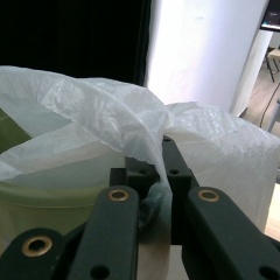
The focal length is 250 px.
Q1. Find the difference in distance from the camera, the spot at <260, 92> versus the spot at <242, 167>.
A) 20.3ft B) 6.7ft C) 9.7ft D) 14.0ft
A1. C) 9.7ft

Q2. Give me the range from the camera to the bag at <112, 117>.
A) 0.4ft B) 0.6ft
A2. A) 0.4ft

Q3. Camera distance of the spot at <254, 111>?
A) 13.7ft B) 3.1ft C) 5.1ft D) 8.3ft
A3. D) 8.3ft

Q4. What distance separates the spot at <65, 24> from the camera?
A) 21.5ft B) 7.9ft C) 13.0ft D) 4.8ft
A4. D) 4.8ft

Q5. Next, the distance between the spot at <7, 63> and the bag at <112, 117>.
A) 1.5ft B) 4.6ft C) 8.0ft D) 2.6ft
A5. B) 4.6ft

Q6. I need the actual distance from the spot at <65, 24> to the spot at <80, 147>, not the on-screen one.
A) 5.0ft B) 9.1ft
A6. A) 5.0ft

